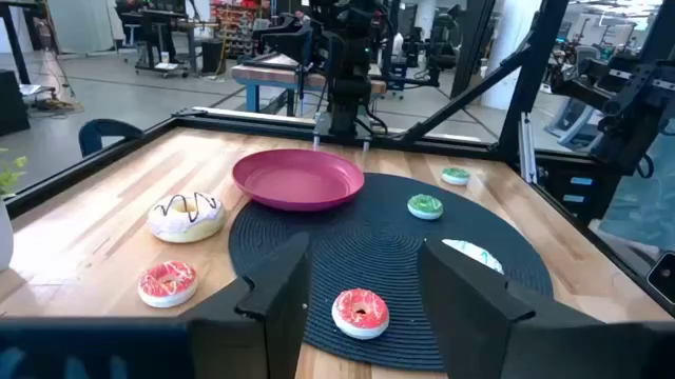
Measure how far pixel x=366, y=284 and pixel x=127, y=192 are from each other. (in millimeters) Best guess: 376 mm.
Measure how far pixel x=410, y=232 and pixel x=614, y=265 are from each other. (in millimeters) Best guess: 263 mm.
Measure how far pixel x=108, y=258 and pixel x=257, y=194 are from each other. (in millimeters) Best guess: 184 mm.
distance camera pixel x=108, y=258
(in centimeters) Depth: 36.1 cm.
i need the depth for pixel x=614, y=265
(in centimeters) Around 43.6 cm.
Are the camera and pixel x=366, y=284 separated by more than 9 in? Yes.
